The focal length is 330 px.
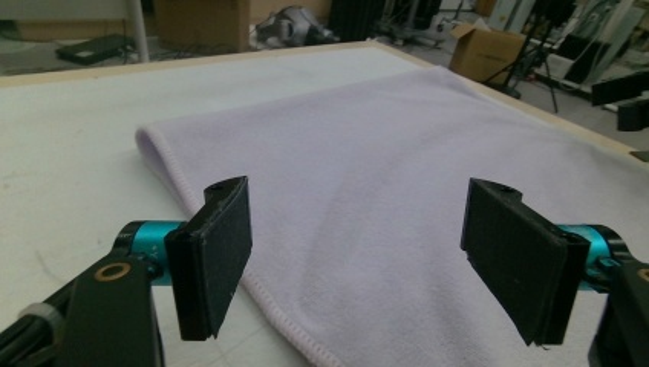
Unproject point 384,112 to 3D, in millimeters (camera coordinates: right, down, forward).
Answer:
(62, -73, 341)

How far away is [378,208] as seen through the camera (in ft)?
0.718

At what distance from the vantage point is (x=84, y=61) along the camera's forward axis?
1.661m

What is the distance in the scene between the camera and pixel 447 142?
30.9 centimetres

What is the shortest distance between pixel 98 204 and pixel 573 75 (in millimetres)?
3561

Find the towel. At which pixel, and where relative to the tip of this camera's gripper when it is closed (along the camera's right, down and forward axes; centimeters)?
[398,176], offset (4.6, -1.3, 13.8)

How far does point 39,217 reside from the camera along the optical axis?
0.170 meters

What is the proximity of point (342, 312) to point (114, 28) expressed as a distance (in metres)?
2.218

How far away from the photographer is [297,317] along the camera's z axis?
0.150 meters

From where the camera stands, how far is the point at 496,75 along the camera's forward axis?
2.535 metres

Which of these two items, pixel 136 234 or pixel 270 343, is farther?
pixel 270 343

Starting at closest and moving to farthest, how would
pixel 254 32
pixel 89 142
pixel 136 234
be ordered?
1. pixel 136 234
2. pixel 89 142
3. pixel 254 32

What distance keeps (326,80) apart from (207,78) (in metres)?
0.131

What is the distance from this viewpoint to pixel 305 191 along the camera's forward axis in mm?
220

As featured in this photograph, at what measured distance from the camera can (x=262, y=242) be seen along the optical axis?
18.1cm

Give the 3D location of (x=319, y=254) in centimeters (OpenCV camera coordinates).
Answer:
(-0.3, 3.8, 18.0)

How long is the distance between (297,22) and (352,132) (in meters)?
2.315

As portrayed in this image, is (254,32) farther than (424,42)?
No
